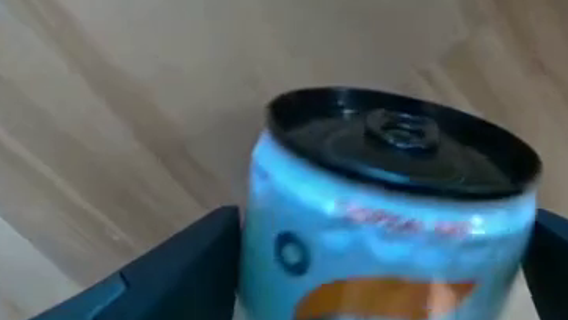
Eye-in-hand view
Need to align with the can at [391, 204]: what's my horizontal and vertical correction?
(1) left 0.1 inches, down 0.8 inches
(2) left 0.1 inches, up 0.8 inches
(2) left 0.1 inches, up 0.8 inches
